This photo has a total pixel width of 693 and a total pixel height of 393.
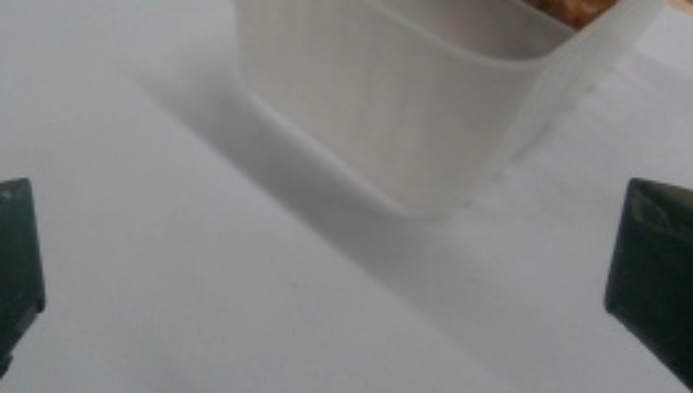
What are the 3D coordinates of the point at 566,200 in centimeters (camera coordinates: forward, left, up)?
(27.7, -9.9, -0.1)

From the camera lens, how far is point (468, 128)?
0.673 feet

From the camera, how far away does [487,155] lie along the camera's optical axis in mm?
220

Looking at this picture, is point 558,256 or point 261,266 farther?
point 558,256

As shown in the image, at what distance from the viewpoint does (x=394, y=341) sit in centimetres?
21.9

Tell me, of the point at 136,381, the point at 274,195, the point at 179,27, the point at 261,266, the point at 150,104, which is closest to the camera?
the point at 136,381

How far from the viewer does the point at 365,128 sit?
23.7 centimetres

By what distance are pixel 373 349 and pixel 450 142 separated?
0.080 metres

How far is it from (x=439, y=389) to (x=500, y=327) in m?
0.036

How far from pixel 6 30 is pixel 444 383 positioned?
0.926 ft

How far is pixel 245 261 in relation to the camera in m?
0.229

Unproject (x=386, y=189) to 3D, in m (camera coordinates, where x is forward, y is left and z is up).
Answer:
(0.255, -0.016, 0.003)

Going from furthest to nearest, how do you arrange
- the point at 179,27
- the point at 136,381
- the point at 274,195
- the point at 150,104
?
the point at 179,27, the point at 150,104, the point at 274,195, the point at 136,381

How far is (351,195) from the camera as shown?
258 millimetres

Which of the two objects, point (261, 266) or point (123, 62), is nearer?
point (261, 266)

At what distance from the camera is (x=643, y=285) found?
0.276 feet

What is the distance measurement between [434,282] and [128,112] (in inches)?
6.36

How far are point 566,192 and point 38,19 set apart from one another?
29.1 cm

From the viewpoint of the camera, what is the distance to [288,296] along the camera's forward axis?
0.730ft

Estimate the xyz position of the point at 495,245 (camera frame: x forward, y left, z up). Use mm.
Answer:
(254, -61, -20)

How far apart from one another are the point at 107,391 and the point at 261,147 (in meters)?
0.126

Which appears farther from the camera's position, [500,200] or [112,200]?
[500,200]

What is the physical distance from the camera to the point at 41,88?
270 millimetres
